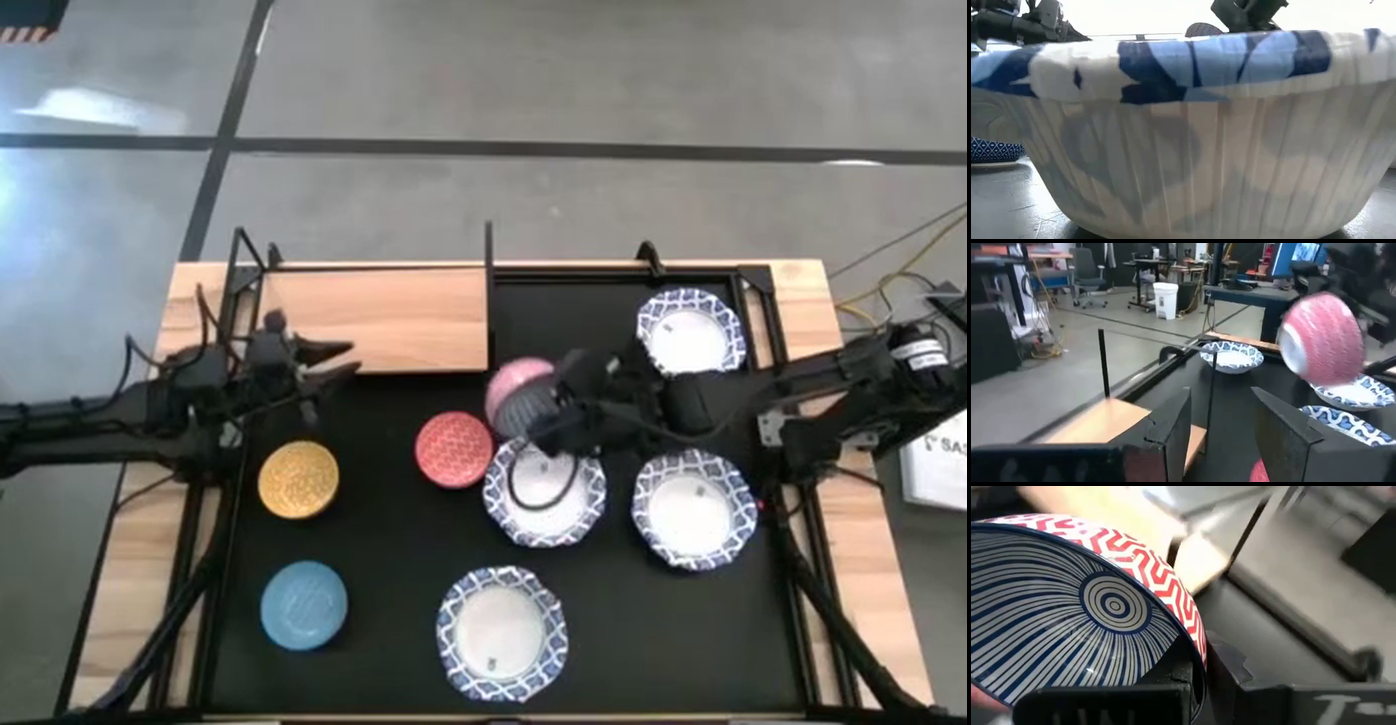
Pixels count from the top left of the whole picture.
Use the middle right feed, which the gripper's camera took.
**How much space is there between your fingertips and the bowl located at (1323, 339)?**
178 mm, roughly.

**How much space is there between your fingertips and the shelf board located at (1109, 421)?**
320 mm, roughly.

